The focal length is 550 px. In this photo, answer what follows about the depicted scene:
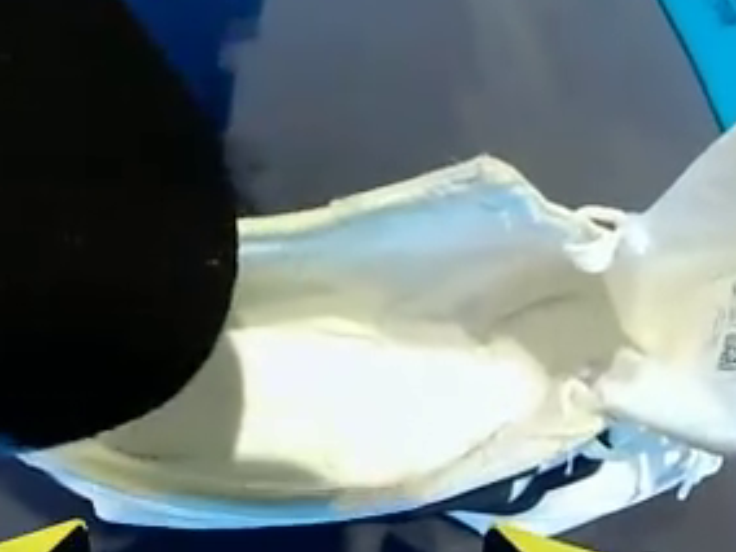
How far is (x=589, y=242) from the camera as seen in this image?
0.425ft

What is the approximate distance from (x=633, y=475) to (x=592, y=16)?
312 millimetres

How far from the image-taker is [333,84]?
265mm

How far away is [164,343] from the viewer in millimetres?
64

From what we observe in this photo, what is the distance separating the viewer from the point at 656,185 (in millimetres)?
283

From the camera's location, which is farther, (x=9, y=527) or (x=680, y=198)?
(x=9, y=527)

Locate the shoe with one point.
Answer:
(384, 356)

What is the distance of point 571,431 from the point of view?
111mm

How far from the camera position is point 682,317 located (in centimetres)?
12.9

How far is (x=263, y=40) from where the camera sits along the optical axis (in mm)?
270

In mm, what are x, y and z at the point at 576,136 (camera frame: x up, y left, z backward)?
(79, -117, -283)

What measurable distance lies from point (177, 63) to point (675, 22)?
0.374 metres

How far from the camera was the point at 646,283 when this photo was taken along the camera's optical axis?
13.4 centimetres

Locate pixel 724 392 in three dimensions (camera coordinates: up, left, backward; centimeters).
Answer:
(-2.3, -8.0, -10.0)

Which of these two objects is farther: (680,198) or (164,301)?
(680,198)

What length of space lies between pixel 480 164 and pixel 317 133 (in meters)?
0.153

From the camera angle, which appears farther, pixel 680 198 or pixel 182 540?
pixel 182 540

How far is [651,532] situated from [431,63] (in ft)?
0.852
